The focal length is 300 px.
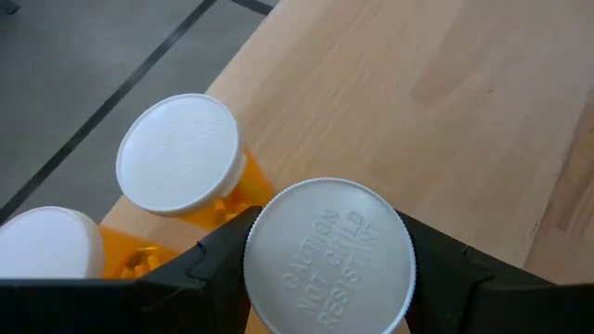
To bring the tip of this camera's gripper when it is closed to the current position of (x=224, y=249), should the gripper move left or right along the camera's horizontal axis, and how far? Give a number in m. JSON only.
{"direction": "left", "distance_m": 0.028}

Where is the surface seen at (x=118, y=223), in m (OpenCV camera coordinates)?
(-0.102, 0.030, 0.168)

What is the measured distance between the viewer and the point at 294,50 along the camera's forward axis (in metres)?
0.197

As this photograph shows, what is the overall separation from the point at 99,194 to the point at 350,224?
5.304 ft

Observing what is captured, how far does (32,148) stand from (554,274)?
2.111 metres

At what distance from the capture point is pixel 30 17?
2.049m

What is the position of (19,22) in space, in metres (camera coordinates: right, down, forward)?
(-1.910, -1.005, 2.043)

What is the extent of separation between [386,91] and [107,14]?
2377mm

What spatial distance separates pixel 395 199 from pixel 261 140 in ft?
0.265

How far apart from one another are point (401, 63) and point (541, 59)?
0.075m

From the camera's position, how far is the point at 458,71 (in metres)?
0.171

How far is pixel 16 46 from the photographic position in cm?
194.5

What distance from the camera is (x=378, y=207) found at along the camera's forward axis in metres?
0.079

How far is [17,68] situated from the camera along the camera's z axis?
185.8cm

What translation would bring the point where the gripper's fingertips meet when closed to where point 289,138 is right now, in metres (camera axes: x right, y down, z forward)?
(-0.016, -0.037, 0.062)

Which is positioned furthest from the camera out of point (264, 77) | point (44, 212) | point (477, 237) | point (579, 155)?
point (579, 155)

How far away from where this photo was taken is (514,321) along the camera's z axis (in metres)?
0.049

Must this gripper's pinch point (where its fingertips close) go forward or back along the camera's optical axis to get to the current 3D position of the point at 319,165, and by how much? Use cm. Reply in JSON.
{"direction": "forward", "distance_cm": 5.3}

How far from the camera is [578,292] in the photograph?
0.128 feet

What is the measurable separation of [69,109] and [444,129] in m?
2.031

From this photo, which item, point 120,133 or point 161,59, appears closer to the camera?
point 120,133

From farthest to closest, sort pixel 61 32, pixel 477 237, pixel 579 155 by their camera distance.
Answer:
pixel 61 32 > pixel 579 155 > pixel 477 237

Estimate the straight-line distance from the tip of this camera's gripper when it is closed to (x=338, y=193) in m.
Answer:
0.032

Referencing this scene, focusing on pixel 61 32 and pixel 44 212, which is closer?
pixel 44 212

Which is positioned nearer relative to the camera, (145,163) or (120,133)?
(145,163)

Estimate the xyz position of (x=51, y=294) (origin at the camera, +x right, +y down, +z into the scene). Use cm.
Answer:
(-2.8, 1.4, 3.3)

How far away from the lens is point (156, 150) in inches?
4.20
